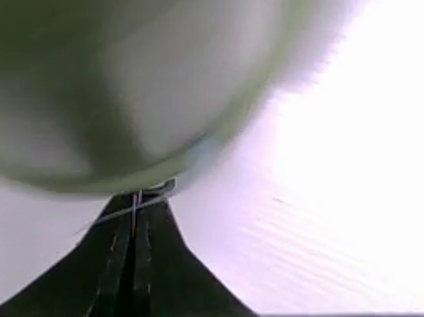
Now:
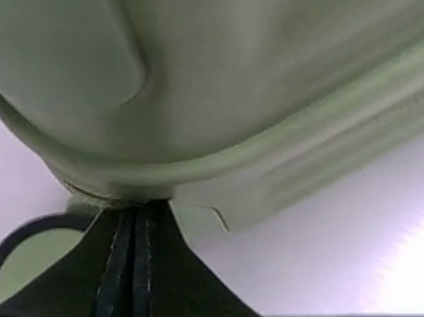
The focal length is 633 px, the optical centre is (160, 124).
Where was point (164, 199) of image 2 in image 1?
on the gripper
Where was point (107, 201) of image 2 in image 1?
on the gripper
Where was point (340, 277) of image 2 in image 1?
hidden
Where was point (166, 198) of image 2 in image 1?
on the gripper
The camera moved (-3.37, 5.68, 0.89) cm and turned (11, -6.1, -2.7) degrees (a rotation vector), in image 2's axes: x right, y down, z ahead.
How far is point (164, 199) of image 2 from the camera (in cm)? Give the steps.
Same point in image 1: it moves with the camera, so can't triangulate
Depth by eye: about 13.8 cm
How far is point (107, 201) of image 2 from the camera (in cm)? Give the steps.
Same point in image 1: it moves with the camera, so can't triangulate
Depth by eye: about 13.3 cm
